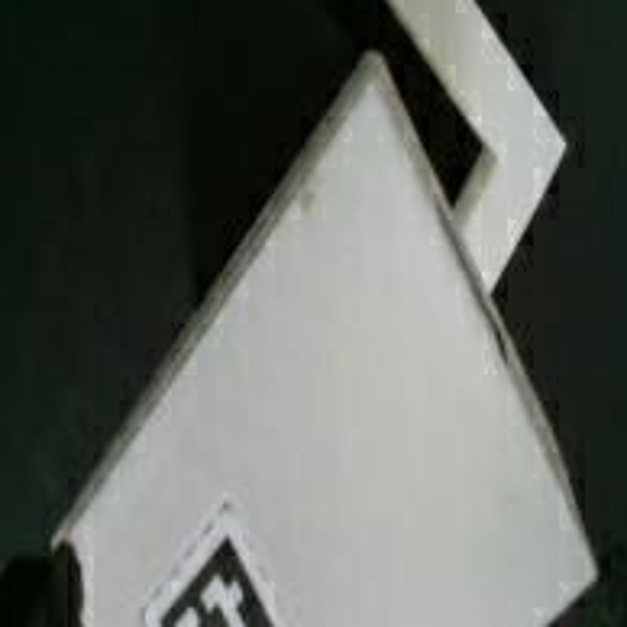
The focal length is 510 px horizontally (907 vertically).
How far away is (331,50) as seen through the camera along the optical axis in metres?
0.246

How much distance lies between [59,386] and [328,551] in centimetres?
24.3

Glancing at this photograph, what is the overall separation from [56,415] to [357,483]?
0.832 ft

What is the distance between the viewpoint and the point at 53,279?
276 millimetres

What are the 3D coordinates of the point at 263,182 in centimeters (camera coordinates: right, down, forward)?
(-2.5, -3.7, 25.8)

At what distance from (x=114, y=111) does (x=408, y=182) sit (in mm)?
221

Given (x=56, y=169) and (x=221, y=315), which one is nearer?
(x=221, y=315)

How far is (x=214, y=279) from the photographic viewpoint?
0.881 feet

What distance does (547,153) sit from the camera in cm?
22.6

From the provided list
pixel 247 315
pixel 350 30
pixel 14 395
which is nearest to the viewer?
pixel 247 315

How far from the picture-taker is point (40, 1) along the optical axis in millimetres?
254

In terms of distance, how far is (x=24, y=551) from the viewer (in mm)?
304

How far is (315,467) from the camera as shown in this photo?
0.288 feet

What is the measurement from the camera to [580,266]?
0.253 metres

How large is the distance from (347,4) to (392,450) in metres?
0.184

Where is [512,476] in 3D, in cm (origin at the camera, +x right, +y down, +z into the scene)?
(3.2, 1.5, 8.2)

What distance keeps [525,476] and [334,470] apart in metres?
0.031

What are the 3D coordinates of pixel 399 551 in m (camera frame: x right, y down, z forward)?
(0.015, 0.023, 0.088)

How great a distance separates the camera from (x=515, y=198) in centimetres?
23.1

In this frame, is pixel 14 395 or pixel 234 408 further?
pixel 14 395

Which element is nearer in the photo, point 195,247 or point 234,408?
point 234,408

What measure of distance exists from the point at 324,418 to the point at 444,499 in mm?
21

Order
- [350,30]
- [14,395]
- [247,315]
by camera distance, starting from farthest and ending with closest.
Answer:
[14,395] > [350,30] > [247,315]
